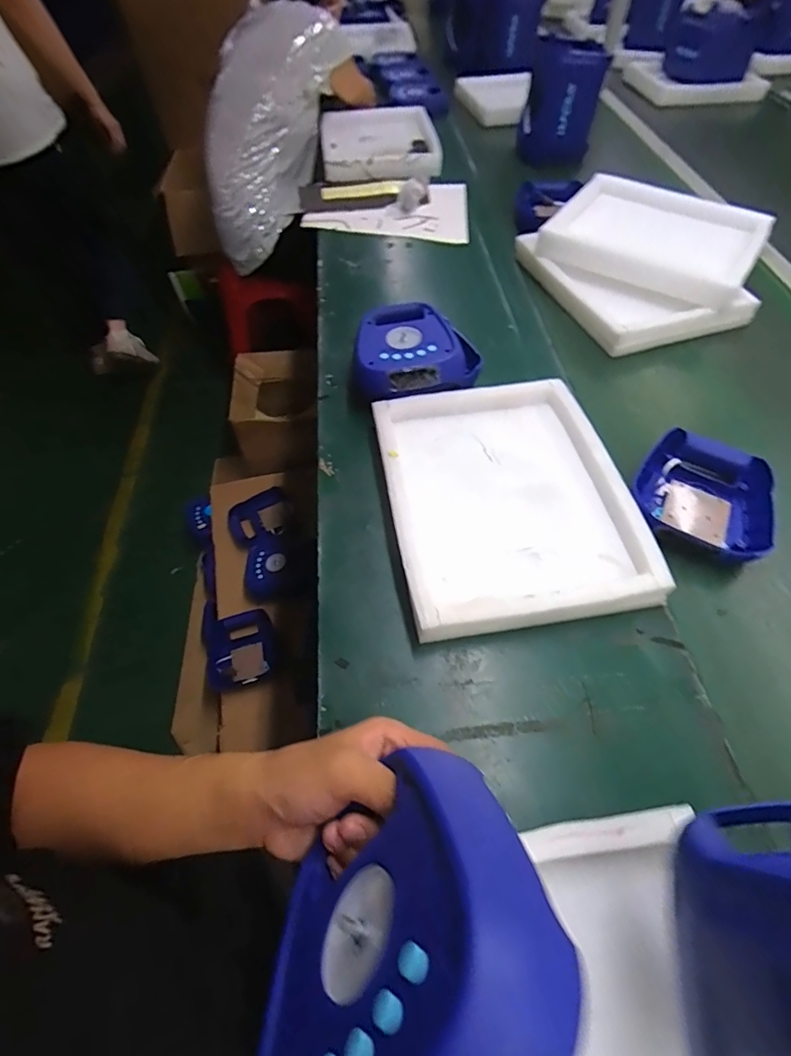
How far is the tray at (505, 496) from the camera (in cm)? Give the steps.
Opposite edges: (400, 558), (644, 517)
Physical span ≈ 32.1 cm
Span in pixels = √((644 − 400)² + (558 − 517)²) = 247 px
Focal length ≈ 490 px
Depth = focal length × physical span / span in pixels = 490 × 32.1 / 247 = 63.7 cm
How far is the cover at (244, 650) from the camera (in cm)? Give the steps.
Opposite edges: (240, 613), (240, 688)
Physical span ≈ 17.8 cm
Span in pixels = 688 − 613 = 75 px
Depth = focal length × physical span / span in pixels = 490 × 17.8 / 75 = 116.3 cm
